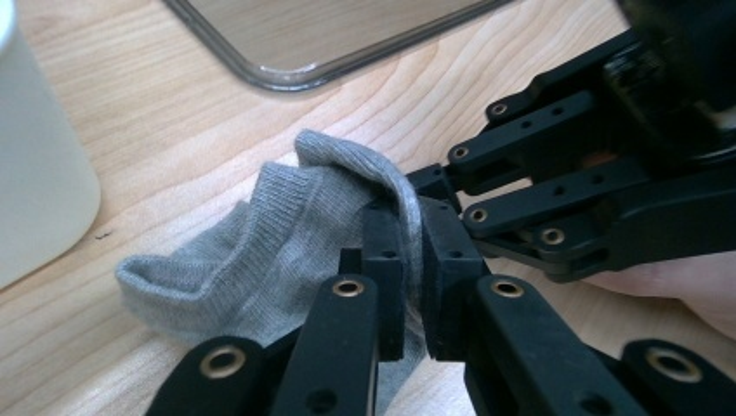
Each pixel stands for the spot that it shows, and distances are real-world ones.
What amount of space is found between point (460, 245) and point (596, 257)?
0.149 feet

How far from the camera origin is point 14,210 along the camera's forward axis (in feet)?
0.320

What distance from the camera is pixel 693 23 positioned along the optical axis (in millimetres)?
88

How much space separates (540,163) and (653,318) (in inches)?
4.16

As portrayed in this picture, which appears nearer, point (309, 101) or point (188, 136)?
point (188, 136)

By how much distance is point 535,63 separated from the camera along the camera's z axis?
265mm

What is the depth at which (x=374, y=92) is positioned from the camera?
206mm

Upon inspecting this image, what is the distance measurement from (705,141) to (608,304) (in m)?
0.117

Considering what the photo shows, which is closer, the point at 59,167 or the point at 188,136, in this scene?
the point at 59,167

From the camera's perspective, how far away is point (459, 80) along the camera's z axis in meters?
0.231

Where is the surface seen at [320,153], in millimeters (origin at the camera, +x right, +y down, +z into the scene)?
(-13, -15, 101)

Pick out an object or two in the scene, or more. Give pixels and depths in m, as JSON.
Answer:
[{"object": "sock", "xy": [250, 252], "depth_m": 0.100}]

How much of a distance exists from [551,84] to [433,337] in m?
0.092

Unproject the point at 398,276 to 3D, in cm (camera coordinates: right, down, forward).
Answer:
(0.6, 1.4, 7.5)

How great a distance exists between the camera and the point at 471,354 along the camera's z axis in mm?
73

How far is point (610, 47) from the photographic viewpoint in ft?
0.371

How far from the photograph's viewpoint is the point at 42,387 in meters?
0.108

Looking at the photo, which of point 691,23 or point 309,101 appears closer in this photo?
point 691,23
